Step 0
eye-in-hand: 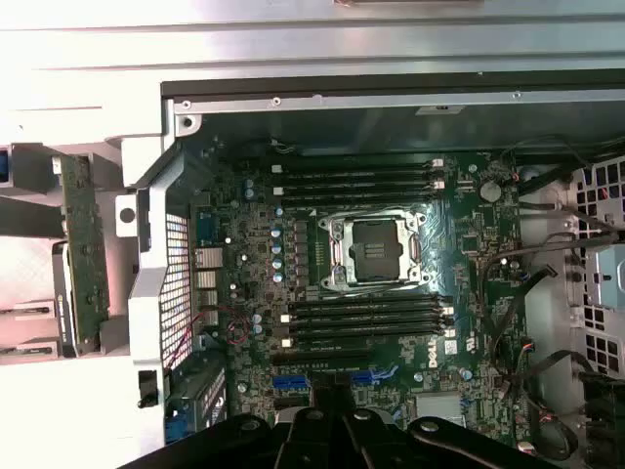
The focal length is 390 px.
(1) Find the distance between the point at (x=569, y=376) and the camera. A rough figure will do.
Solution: 37cm
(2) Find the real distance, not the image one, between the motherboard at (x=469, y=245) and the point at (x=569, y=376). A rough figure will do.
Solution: 16cm
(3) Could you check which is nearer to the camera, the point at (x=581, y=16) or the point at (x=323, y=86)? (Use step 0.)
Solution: the point at (x=323, y=86)
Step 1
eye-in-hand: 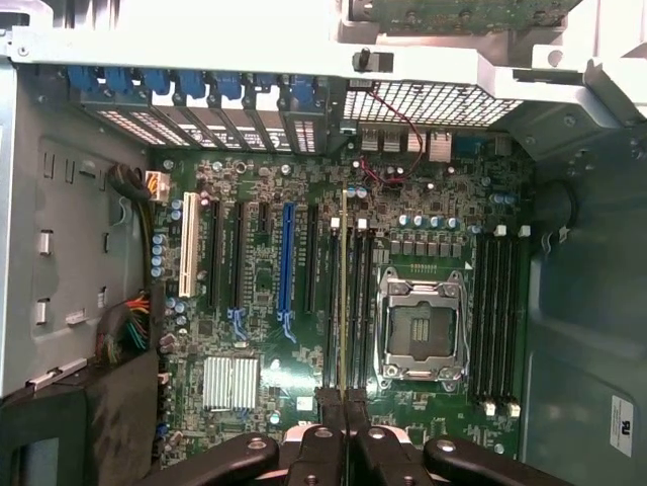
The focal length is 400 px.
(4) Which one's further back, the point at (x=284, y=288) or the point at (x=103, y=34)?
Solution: the point at (x=284, y=288)
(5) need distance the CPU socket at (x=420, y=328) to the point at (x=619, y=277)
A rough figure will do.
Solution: 15cm
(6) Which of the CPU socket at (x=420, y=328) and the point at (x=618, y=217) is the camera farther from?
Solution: the CPU socket at (x=420, y=328)
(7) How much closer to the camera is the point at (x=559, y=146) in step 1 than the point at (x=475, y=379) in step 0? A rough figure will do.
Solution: 11cm
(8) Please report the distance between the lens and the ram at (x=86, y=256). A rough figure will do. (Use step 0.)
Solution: 32cm
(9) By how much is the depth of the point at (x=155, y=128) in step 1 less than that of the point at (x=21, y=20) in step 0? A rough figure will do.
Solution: 10cm
